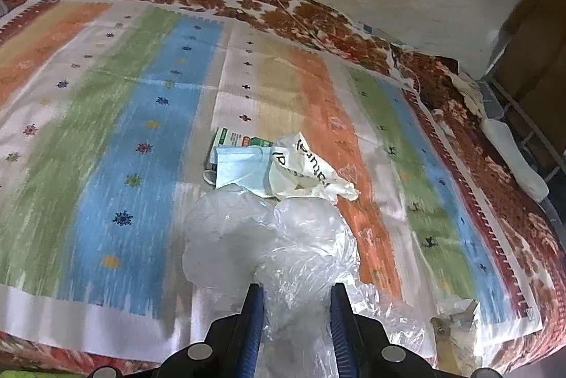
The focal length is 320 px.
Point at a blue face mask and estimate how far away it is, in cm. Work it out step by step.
Location: (244, 167)
Edge pixels: (217, 171), (268, 171)
Size in the image = 268 - 217 = 51 px
True size ≈ 6.6 cm
Distance = focal length × true size / size in the image = 320 × 6.6 / 51 = 41.4 cm
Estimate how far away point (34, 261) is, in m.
0.239
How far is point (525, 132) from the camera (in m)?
1.014
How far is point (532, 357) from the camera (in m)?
0.536
